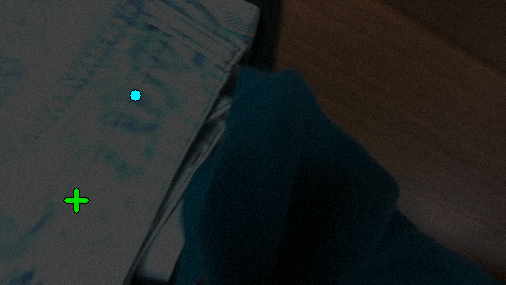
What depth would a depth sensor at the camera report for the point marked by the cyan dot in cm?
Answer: About 13.5 centimeters from the camera.
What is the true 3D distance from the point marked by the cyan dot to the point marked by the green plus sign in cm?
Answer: My estimate is 6.1 centimeters.
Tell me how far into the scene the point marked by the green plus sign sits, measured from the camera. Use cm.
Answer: 12.8 centimeters, roughly.
